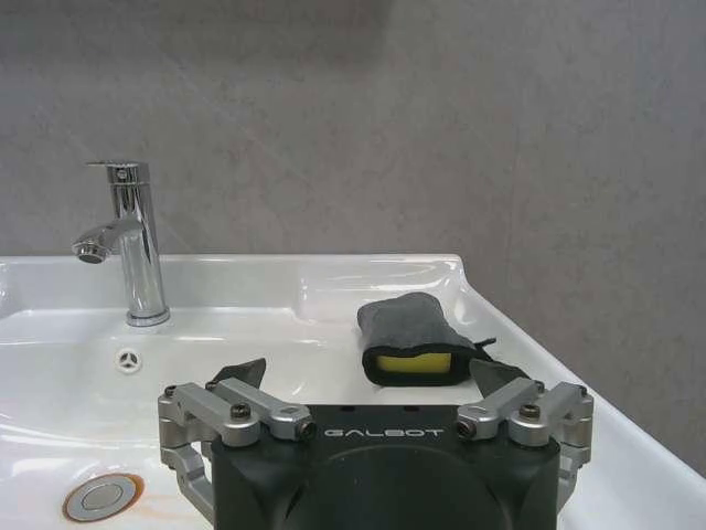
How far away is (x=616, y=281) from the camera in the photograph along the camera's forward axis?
0.62 metres

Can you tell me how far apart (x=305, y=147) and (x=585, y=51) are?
0.39m

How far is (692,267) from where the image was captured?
0.62m

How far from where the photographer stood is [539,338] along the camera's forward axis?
2.092 feet

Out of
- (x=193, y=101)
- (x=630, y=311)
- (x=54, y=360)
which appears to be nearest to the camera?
(x=54, y=360)

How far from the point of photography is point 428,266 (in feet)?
1.86

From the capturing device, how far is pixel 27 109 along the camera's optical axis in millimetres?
527

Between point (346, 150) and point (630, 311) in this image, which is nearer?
point (346, 150)

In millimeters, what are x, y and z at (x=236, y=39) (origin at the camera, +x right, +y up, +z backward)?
(-134, 283, -522)

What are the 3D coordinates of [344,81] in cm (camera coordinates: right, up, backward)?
(-0.1, 23.8, -54.1)

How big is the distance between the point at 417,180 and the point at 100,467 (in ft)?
1.63

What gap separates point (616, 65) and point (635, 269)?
0.936 feet

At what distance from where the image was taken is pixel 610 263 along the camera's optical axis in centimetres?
61.6

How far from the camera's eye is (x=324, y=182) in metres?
0.57

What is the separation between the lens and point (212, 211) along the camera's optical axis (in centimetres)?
56.8

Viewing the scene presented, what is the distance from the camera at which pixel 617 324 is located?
2.093 ft

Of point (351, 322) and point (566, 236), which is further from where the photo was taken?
point (566, 236)

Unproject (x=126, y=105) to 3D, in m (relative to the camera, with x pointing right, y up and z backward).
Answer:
(-0.275, 0.205, -0.533)

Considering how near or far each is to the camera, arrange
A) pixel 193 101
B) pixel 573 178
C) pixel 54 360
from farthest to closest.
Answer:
1. pixel 573 178
2. pixel 193 101
3. pixel 54 360

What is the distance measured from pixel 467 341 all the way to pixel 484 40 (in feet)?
1.31

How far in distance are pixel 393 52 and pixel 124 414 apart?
1.760 feet

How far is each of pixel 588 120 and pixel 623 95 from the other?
0.06 m

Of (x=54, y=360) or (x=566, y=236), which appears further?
(x=566, y=236)
